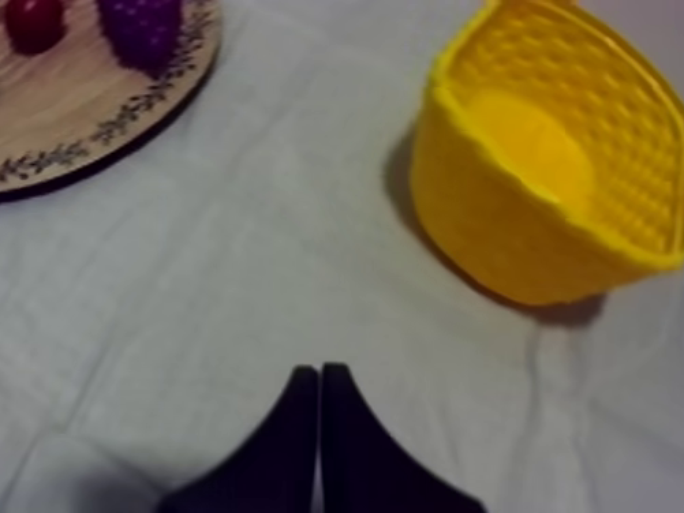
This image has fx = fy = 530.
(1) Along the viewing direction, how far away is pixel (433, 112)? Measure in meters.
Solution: 0.262 meters
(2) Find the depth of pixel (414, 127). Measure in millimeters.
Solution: 381 millimeters
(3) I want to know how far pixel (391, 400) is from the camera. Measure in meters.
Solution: 0.285 meters
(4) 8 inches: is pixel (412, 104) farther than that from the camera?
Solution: yes
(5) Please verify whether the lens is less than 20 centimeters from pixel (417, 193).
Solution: no
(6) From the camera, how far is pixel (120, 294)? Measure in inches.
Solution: 10.7 inches
